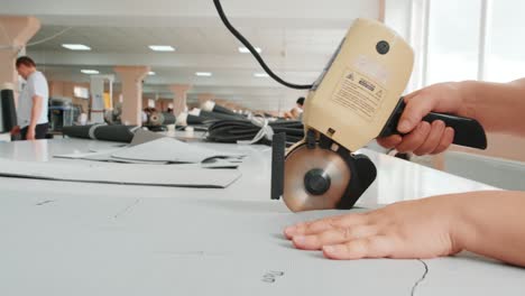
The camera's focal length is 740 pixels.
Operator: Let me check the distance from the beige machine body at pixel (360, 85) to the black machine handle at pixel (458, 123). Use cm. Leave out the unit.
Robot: 17.5
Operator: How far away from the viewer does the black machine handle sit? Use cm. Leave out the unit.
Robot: 89.2
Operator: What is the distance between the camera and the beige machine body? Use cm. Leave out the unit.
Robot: 78.3
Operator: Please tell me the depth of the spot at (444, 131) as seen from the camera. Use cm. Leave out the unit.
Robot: 89.7
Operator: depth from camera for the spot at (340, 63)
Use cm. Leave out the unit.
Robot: 79.1
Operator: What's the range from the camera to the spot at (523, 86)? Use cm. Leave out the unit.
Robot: 97.8
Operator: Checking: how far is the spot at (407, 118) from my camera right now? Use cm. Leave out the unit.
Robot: 83.4
